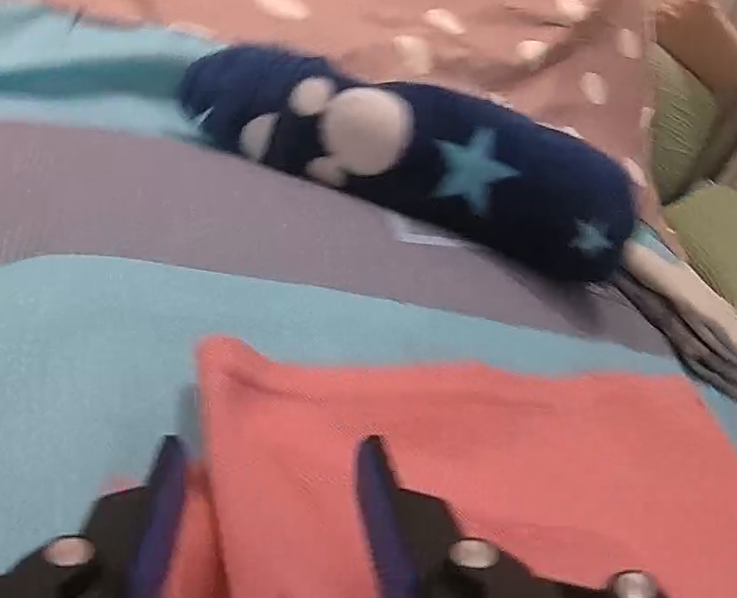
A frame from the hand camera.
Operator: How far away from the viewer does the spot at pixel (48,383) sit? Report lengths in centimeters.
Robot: 16.8 centimeters
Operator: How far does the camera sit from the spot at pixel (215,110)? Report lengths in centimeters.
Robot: 39.5 centimeters
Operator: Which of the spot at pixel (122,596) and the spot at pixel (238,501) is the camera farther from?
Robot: the spot at pixel (238,501)
